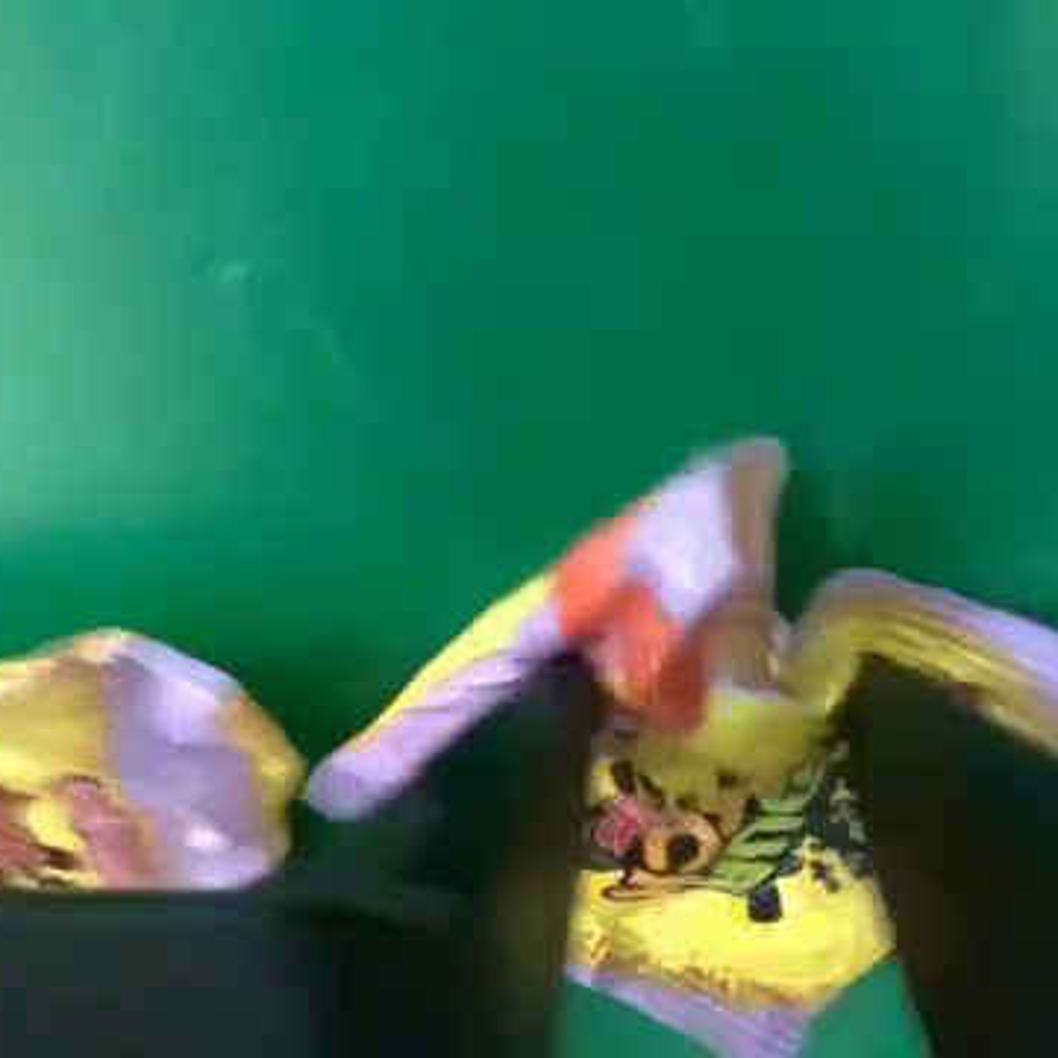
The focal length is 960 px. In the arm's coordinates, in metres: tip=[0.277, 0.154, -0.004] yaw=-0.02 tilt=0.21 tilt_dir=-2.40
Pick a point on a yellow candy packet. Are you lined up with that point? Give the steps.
Yellow candy packet: at (66, 768)
Where the gripper would land: (732, 703)
Offset right in the picture ~ -0.075 m
Offset up in the picture ~ -0.005 m
Picture right, in the arm's axes = (cos(yaw), sin(yaw)) = (cos(-0.02), sin(-0.02)) = (1.000, -0.020)
Picture up, in the arm's axes = (-sin(yaw), cos(yaw)) = (0.020, 1.000)
Move = offset right * picture right + offset up * picture up = -0.075 * (1.000, -0.020) + (-0.005) * (0.020, 1.000) = (-0.075, -0.004) m
Goal = tip + move = (0.277, 0.154) + (-0.075, -0.004) = (0.202, 0.150) m
Length of the move = sqrt((-0.075)**2 + (-0.004)**2) = 0.075 m
Lined up (within 0.02 m)? 0.075 >= 0.02, so no
